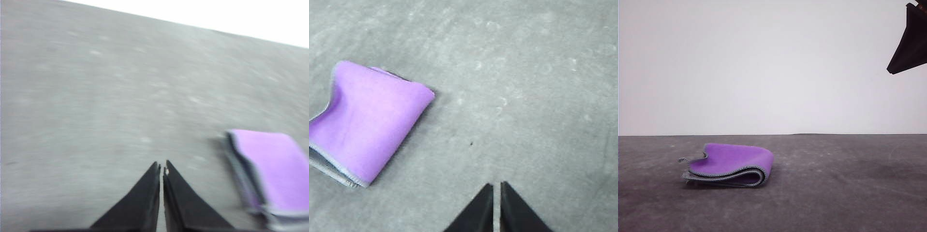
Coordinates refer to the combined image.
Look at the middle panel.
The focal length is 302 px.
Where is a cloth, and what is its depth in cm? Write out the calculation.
Location: (365, 122)
Endpoints: (328, 175), (390, 73)
Span in the image = sqrt((390 - 328)^2 + (175 - 73)^2) = 119 px
Real span: about 13.3 cm
Depth = focal length * real span / span in the image = 302 * 13.3 / 119 = 33.8 cm
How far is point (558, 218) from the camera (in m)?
0.26
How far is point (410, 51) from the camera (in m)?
0.40
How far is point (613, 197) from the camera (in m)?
0.26
